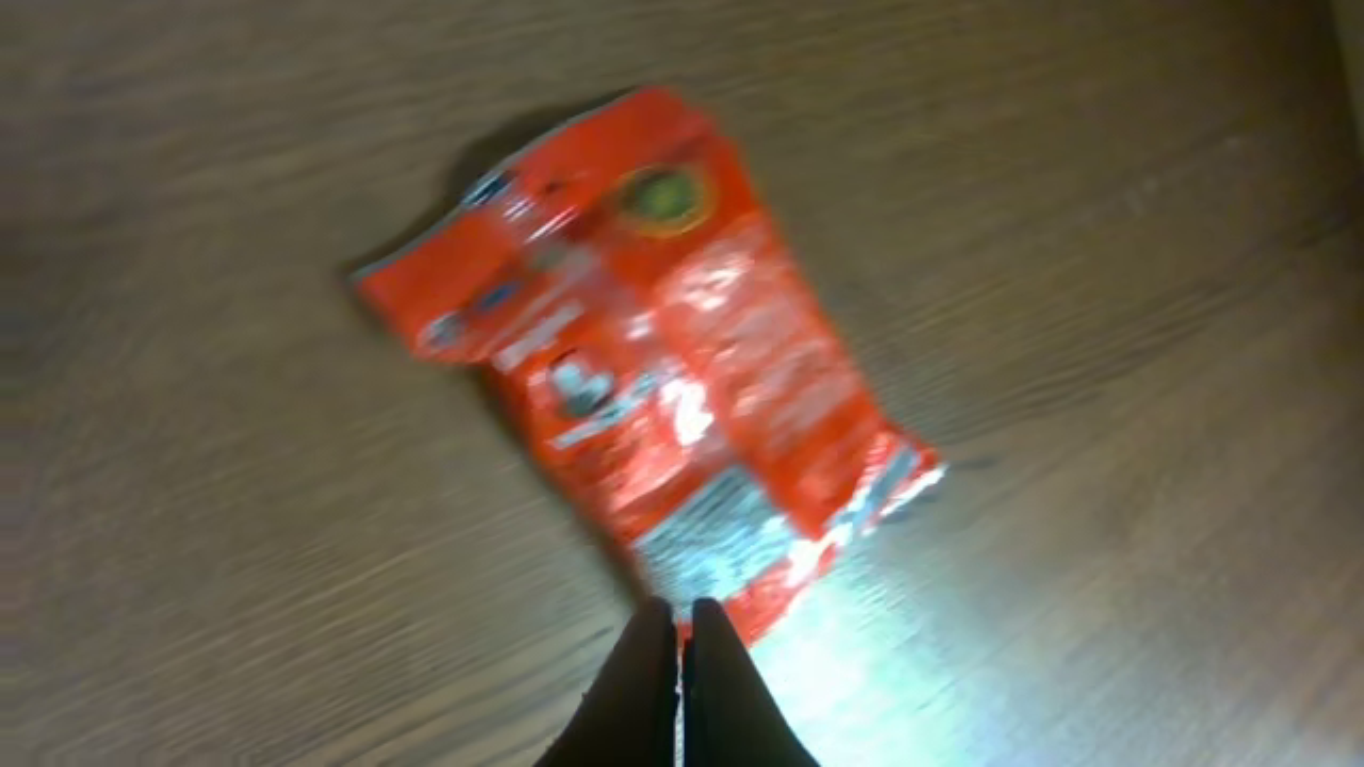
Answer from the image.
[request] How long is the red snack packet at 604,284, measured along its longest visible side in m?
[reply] 0.155 meters
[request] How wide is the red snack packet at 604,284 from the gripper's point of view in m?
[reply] 0.096 meters
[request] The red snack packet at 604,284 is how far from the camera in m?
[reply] 0.189 meters
